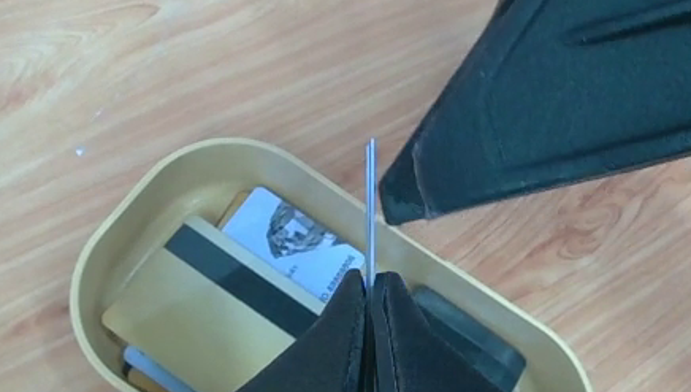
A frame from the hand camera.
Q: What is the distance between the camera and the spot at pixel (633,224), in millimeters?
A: 336 mm.
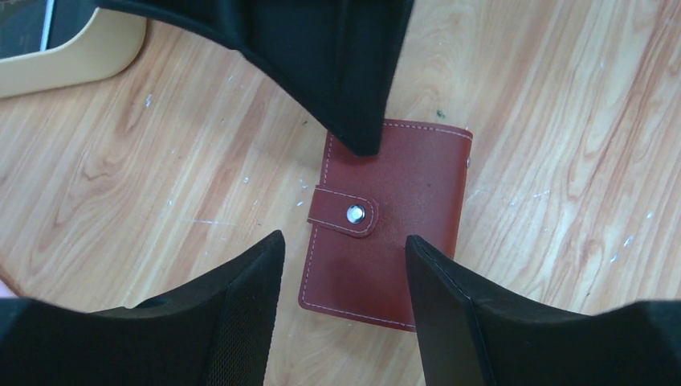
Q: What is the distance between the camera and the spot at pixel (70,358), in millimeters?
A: 40 mm.
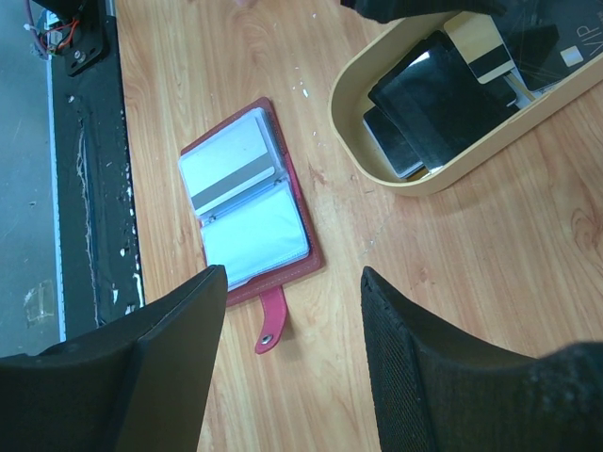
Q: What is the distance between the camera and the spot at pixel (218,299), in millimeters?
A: 134 mm.
